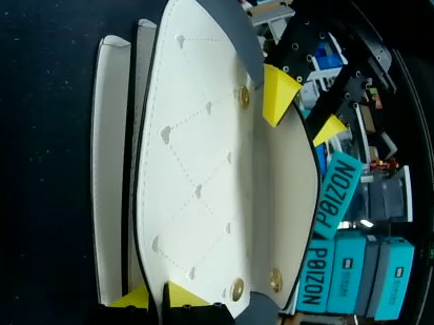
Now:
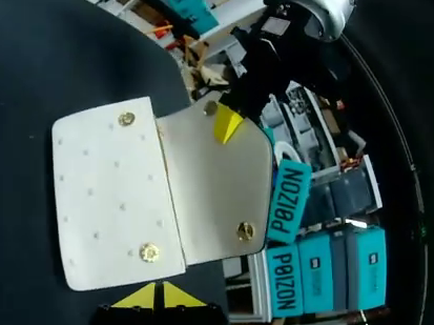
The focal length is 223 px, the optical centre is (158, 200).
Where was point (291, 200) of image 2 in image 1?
[339, 194]
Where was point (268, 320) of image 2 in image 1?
[291, 312]
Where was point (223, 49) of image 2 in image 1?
[266, 22]
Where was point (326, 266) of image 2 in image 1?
[357, 269]
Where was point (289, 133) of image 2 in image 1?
hidden
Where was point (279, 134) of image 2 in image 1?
hidden
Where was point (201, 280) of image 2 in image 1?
hidden
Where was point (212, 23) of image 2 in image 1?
out of view
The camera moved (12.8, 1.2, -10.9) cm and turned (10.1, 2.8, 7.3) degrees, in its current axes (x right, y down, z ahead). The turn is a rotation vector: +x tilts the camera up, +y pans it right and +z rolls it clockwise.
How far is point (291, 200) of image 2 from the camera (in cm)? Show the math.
In image 1: (339, 194)
Lens distortion: too large to triangulate
Depth ~ 82.1 cm
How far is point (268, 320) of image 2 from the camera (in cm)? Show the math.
In image 1: (291, 312)
Lens distortion: too large to triangulate
Depth ~ 82.6 cm
